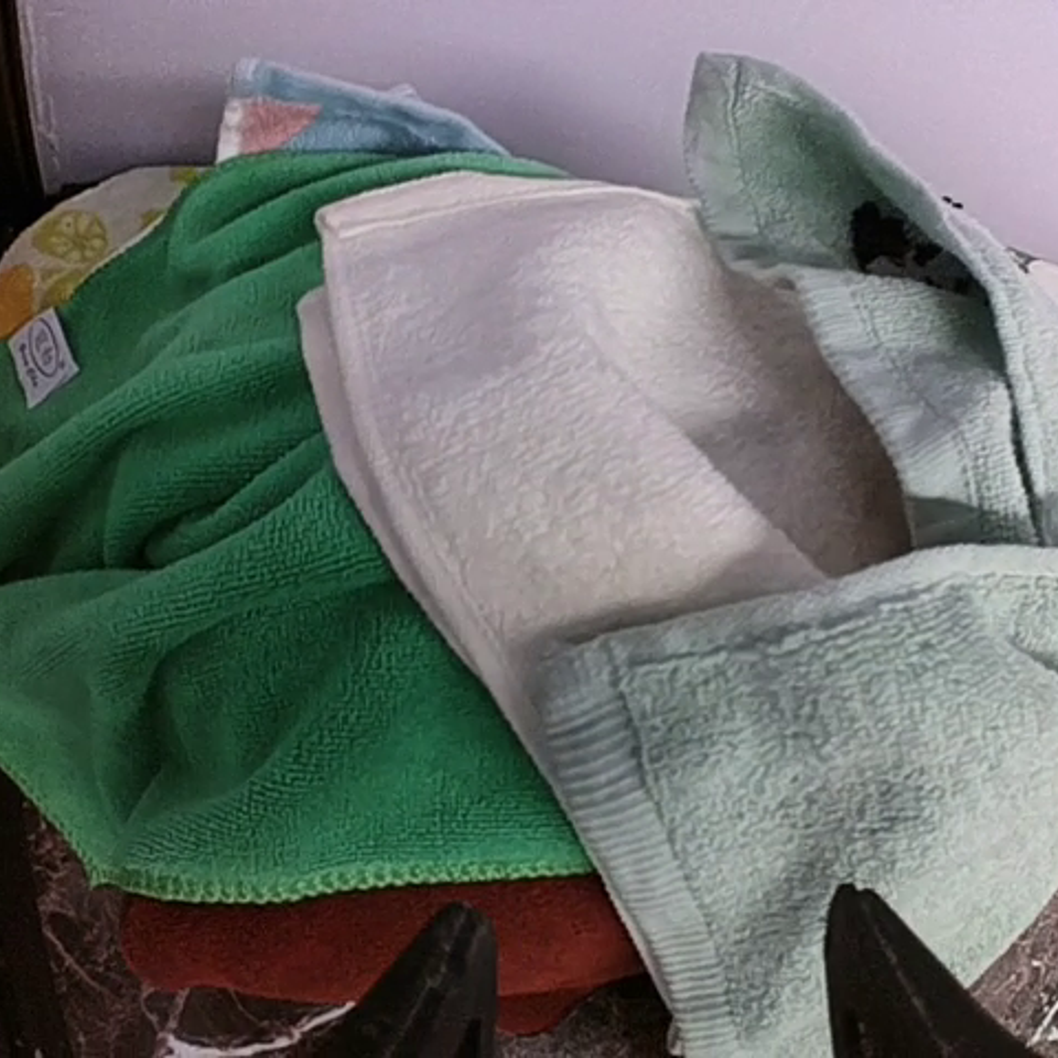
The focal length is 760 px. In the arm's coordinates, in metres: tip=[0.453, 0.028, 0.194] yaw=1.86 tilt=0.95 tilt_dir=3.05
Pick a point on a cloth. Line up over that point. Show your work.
Cloth: pixel (206, 677)
Going straight down, the gripper lands at: (515, 906)
Offset right in the picture: about -0.068 m
Offset up in the picture: about 0.040 m
Picture right, in the arm's axes = (cos(yaw), sin(yaw)) = (cos(1.86), sin(1.86)) = (-0.285, 0.958)
Picture up, in the arm's axes = (-sin(yaw), cos(yaw)) = (-0.958, -0.285)
Move = offset right * picture right + offset up * picture up = -0.068 * (-0.285, 0.958) + 0.040 * (-0.958, -0.285) = (-0.019, -0.077) m
Goal = tip + move = (0.453, 0.028) + (-0.019, -0.077) = (0.434, -0.049) m
Length of the move = sqrt((-0.019)^2 + (-0.077)^2) = 0.079 m
Lined up before the move (within 0.02 m)? 0.079 >= 0.02, so no
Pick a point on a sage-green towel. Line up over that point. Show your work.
Sage-green towel: pixel (920, 728)
Going straight down, the gripper lands at: (515, 906)
Offset right in the picture: about 0.051 m
Offset up in the picture: about 0.031 m
Picture right, in the arm's axes = (cos(yaw), sin(yaw)) = (cos(1.86), sin(1.86)) = (-0.285, 0.958)
Picture up, in the arm's axes = (-sin(yaw), cos(yaw)) = (-0.958, -0.285)
Move = offset right * picture right + offset up * picture up = 0.051 * (-0.285, 0.958) + 0.031 * (-0.958, -0.285) = (-0.044, 0.040) m
Goal = tip + move = (0.453, 0.028) + (-0.044, 0.040) = (0.409, 0.068) m
Length of the move = sqrt((-0.044)^2 + 0.040^2) = 0.059 m
Lined up before the move (within 0.02 m)? 0.059 >= 0.02, so no
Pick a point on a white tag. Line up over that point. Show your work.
White tag: pixel (42, 362)
Going straight down, the gripper lands at: (515, 906)
Offset right in the picture: about -0.160 m
Offset up in the picture: about 0.144 m
Picture right, in the arm's axes = (cos(yaw), sin(yaw)) = (cos(1.86), sin(1.86)) = (-0.285, 0.958)
Picture up, in the arm's axes = (-sin(yaw), cos(yaw)) = (-0.958, -0.285)
Move = offset right * picture right + offset up * picture up = -0.160 * (-0.285, 0.958) + 0.144 * (-0.958, -0.285) = (-0.092, -0.194) m
Goal = tip + move = (0.453, 0.028) + (-0.092, -0.194) = (0.361, -0.166) m
Length of the move = sqrt((-0.092)^2 + (-0.194)^2) = 0.215 m
Lined up before the move (within 0.02 m)? 0.215 >= 0.02, so no
